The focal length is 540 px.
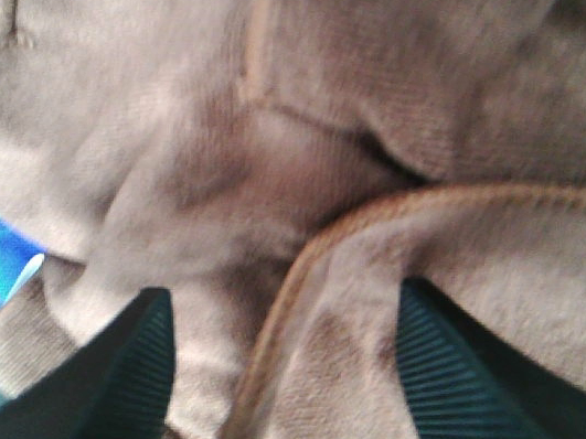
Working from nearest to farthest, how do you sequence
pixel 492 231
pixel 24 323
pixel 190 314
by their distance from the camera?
pixel 492 231 → pixel 190 314 → pixel 24 323

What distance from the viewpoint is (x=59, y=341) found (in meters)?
0.171

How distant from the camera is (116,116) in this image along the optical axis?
0.138 m

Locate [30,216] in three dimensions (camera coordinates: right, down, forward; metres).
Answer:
(-0.085, -0.001, 0.176)

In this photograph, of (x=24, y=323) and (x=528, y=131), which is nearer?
(x=528, y=131)

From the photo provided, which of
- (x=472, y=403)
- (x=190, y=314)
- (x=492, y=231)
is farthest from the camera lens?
(x=190, y=314)

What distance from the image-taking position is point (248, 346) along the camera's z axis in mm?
148

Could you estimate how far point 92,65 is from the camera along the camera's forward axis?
15.1 centimetres

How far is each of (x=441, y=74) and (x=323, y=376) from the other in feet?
0.271

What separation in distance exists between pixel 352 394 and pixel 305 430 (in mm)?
16

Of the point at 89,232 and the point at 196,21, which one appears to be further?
the point at 89,232

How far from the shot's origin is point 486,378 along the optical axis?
0.082 metres

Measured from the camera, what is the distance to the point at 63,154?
16.0 centimetres

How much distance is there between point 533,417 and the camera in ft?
0.234

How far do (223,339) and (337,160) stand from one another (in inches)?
2.47

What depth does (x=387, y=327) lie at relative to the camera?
0.449ft

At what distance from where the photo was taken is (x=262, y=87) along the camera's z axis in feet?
0.353

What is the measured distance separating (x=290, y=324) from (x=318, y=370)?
34 millimetres

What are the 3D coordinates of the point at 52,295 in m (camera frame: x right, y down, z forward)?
(-0.075, 0.023, 0.171)

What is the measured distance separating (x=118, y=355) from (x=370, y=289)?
61mm

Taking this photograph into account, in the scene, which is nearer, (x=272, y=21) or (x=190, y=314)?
(x=272, y=21)

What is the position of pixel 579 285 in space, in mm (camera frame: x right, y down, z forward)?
(58, 13, 114)

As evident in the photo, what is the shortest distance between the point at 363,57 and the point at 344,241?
0.039m
